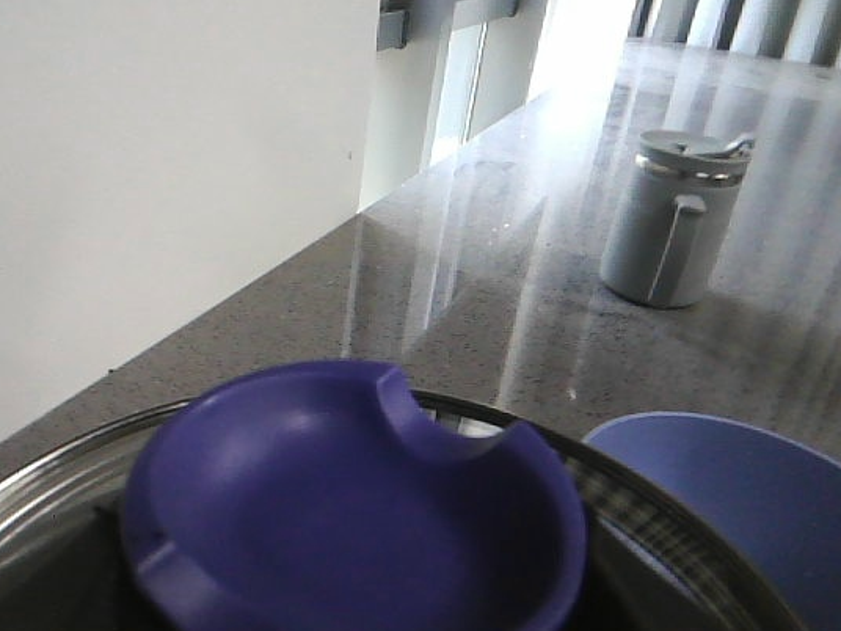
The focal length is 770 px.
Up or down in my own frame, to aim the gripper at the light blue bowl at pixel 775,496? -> down
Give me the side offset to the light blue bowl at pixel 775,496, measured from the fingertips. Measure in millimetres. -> right: 206 millimetres
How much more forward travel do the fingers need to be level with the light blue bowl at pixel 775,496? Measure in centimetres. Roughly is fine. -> approximately 22 centimetres
